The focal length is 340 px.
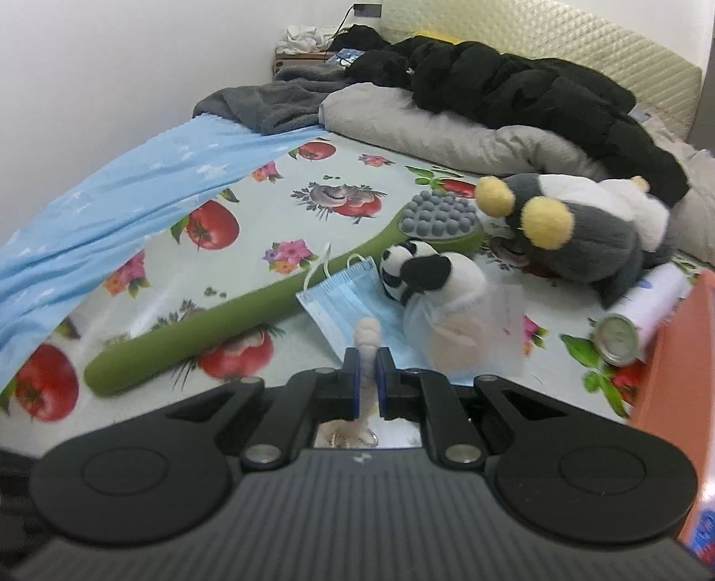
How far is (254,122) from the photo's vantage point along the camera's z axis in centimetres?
64.1

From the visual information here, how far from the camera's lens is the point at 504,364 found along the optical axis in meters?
0.26

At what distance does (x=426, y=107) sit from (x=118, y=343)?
0.65 metres

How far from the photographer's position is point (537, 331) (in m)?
0.30

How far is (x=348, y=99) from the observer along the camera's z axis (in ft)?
2.08

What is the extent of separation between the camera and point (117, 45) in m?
0.73

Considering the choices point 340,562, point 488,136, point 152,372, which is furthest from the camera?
point 488,136

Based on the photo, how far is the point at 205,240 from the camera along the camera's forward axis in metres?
0.36

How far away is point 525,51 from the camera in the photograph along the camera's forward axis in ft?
4.09

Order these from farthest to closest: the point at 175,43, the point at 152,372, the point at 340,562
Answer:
the point at 175,43 > the point at 152,372 > the point at 340,562

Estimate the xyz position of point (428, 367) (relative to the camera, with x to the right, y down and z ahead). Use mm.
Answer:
(56, 62, 261)

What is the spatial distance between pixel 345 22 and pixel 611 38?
4.808ft

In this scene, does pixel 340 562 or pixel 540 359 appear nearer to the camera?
pixel 340 562

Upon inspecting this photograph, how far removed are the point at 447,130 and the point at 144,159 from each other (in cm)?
59.9

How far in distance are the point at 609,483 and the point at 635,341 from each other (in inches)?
11.79

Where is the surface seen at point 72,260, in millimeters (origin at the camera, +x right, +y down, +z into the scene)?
(-375, -33, 331)

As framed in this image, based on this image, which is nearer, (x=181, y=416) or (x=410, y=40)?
(x=181, y=416)

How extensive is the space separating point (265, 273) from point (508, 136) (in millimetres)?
443

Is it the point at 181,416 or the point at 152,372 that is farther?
the point at 152,372

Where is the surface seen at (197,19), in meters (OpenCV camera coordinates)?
(-0.679, -1.110, 0.962)

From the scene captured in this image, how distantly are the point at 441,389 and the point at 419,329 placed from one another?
176 mm

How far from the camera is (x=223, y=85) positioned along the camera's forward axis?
4.269 ft

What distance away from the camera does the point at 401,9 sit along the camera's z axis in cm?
135.8
